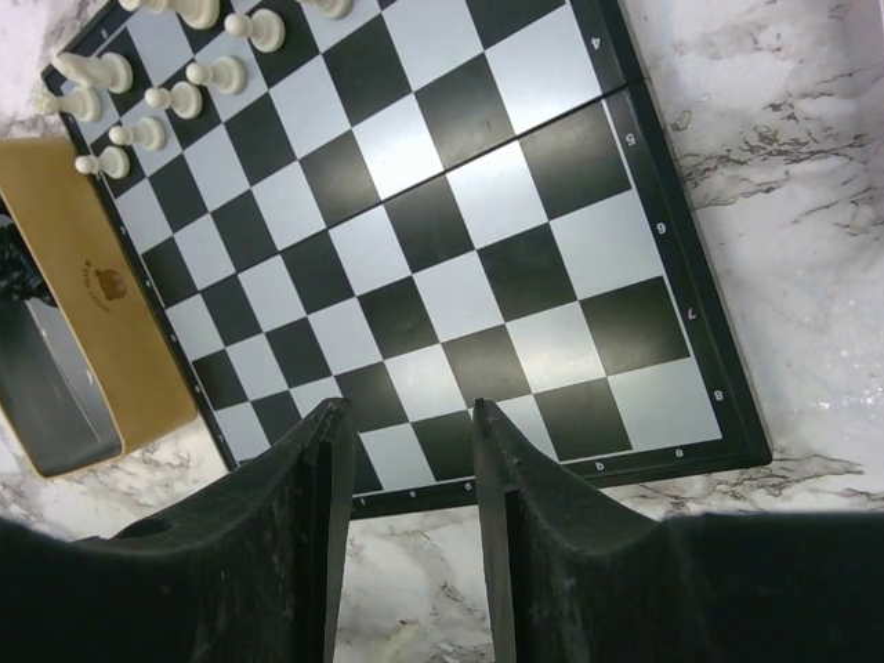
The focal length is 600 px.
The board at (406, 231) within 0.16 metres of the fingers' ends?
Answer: Yes
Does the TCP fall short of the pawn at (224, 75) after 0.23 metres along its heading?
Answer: No
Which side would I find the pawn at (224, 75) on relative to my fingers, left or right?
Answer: left
